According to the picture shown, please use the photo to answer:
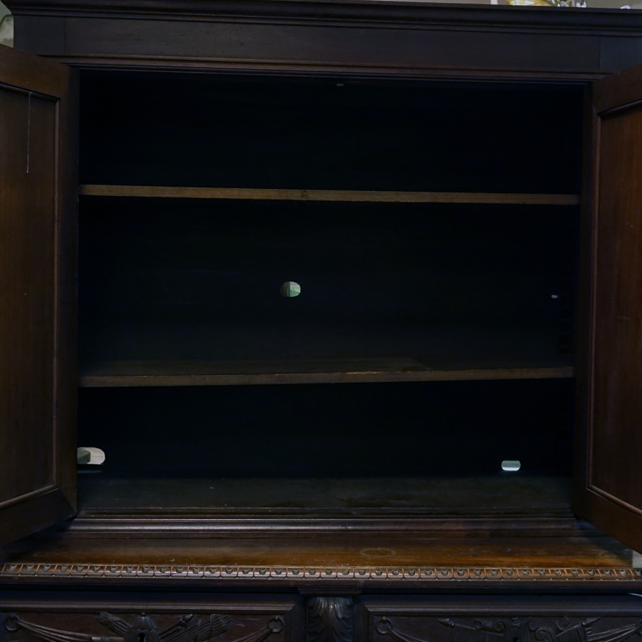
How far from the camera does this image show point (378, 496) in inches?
60.1

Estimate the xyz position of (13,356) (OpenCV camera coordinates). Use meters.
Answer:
(-0.49, 0.06, 1.21)

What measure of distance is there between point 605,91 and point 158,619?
1.17m

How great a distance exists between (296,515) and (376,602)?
244mm

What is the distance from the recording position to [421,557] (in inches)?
50.1

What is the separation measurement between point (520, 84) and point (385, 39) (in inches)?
10.3

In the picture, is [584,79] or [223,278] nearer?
[584,79]

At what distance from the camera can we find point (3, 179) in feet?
3.87

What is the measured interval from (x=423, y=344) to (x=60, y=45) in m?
1.00

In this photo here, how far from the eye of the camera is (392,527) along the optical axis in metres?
1.38

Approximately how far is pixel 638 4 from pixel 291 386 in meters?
2.77

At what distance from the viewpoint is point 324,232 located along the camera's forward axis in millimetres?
1752

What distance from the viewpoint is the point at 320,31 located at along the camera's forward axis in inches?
50.5

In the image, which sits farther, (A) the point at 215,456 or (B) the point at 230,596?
(A) the point at 215,456

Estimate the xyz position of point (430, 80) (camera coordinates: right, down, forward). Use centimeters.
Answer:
(19, -42, 131)

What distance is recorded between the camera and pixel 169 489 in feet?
5.15

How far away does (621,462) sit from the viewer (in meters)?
1.27

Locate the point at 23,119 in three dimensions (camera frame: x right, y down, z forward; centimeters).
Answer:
(-48, -32, 120)

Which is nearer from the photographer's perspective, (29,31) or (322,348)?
(29,31)

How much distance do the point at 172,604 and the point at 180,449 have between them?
547 millimetres

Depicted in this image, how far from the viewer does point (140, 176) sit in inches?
67.2
